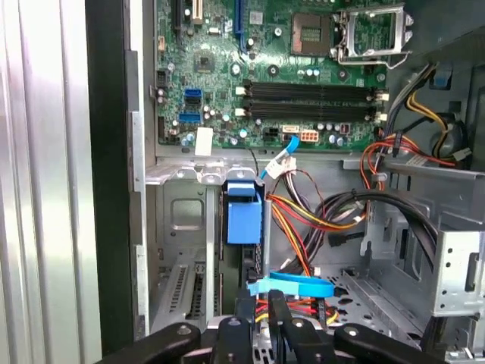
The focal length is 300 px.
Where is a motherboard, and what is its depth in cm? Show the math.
Location: (250, 71)
Opposite edges: (157, 75), (386, 75)
Span in pixels = 386 - 157 = 229 px
Real span: about 24.1 cm
Depth = focal length * real span / span in pixels = 300 * 24.1 / 229 = 31.6 cm
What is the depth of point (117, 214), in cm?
16.5
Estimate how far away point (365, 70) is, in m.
0.32
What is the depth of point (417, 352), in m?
0.09
